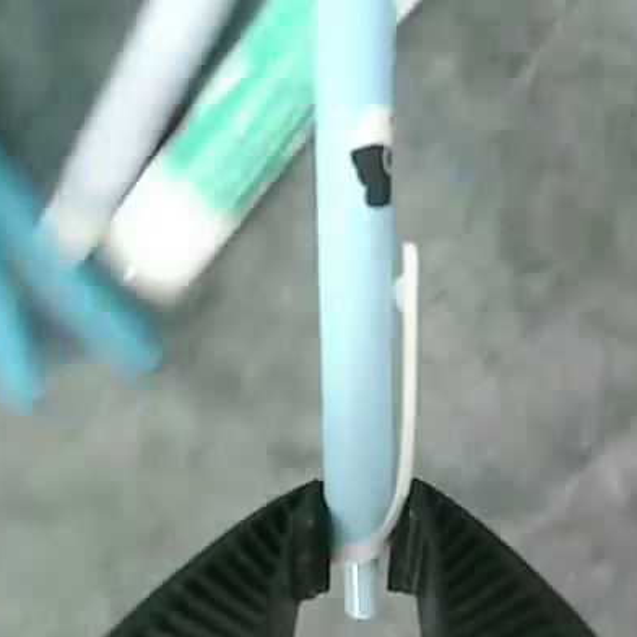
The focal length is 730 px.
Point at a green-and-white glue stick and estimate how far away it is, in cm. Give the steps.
Pixel: (246, 125)
Endpoints: (185, 118), (274, 181)
Span in pixels = √((274 - 185)² + (181 - 118)²) = 109 px
Real span ≈ 2.0 cm
Distance from the camera = focal length · real span / span in pixels = 730 · 2.0 / 109 = 13.4 cm
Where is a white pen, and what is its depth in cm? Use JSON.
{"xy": [171, 39], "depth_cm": 13.8}
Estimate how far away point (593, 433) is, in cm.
17.8
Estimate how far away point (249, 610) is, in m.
0.099
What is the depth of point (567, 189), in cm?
15.3
